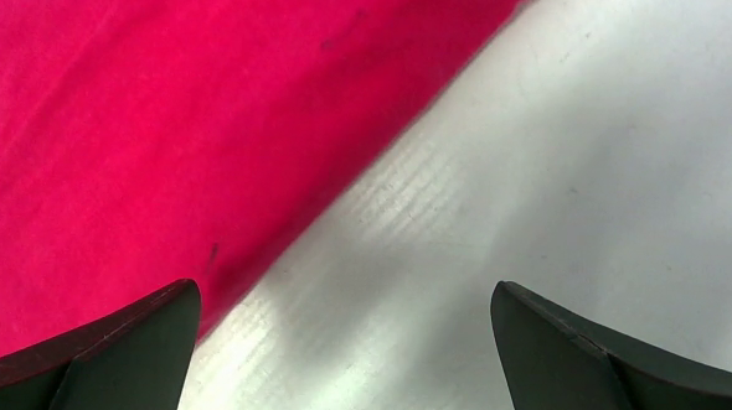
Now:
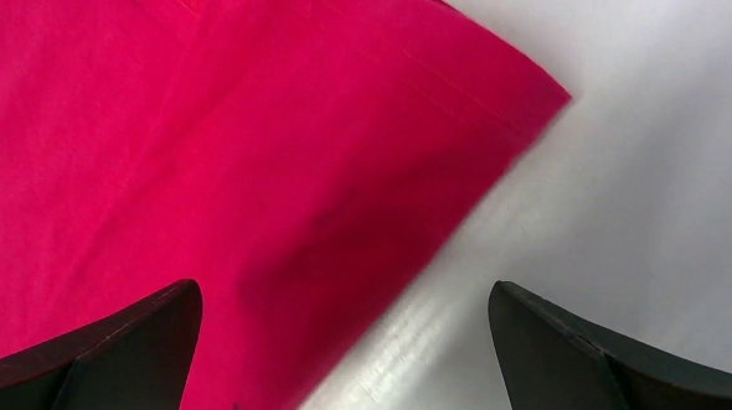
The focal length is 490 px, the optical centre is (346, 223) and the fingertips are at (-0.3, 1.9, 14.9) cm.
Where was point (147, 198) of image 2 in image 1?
[127, 39]
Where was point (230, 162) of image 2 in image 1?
[226, 3]
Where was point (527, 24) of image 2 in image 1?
out of view
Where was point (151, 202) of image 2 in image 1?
[133, 43]
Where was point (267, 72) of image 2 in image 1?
out of view
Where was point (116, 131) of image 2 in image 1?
out of view
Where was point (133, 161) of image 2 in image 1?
out of view
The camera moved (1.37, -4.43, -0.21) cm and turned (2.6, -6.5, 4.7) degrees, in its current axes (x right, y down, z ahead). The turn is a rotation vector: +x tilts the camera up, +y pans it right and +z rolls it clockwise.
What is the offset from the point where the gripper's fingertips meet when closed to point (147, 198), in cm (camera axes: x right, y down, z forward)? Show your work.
In image 1: (127, 39)
Lens distortion: small
With the camera's turn undone = (127, 39) rotated by (-2.6, 6.5, -4.7) degrees = (181, 86)
Shift in y = 86 − 198 = -112 px
Pixels from centre = 86 − 223 = -137 px
Depth = (focal length × move down − pixels from centre × move ahead) ÷ shift = (490 × (-4.43) − (-137) × (-0.21)) ÷ (-112) = (-2170.7 − 28.77) ÷ (-112) = -2199.47 ÷ (-112) = 19.6 cm
Right of the camera = (x − centre x) × depth ÷ focal length = (147 − 346) × 19.6 ÷ 490 = -8.0 cm
Down from the camera = (y − centre y) × depth ÷ focal length = (198 − 223) × 19.6 ÷ 490 = -1.0 cm
From the fingertips = (right, down, depth) − fingertips = (-8.0, -1.0, 19.6) − (-0.3, 1.9, 14.9) = (-7.7, -2.9, 4.7) cm
Is that point where the fingertips would close? no
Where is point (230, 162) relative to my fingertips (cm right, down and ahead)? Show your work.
In image 1: (226, 3)
Lens distortion: small
With the camera's turn undone = (226, 3) rotated by (-2.6, 6.5, -4.7) degrees = (269, 42)
Shift in y = 42 − 162 = -120 px
Pixels from centre = 42 − 223 = -181 px
Depth = (focal length × move down − pixels from centre × move ahead) ÷ shift = (490 × (-4.43) − (-181) × (-0.21)) ÷ (-120) = (-2170.7 − 38.01) ÷ (-120) = -2208.71 ÷ (-120) = 18.4 cm
Right of the camera = (x − centre x) × depth ÷ focal length = (230 − 346) × 18.4 ÷ 490 = -4.4 cm
Down from the camera = (y − centre y) × depth ÷ focal length = (162 − 223) × 18.4 ÷ 490 = -2.3 cm
From the fingertips = (right, down, depth) − fingertips = (-4.4, -2.3, 18.4) − (-0.3, 1.9, 14.9) = (-4.1, -4.2, 3.5) cm
Is that point where the fingertips would close? no
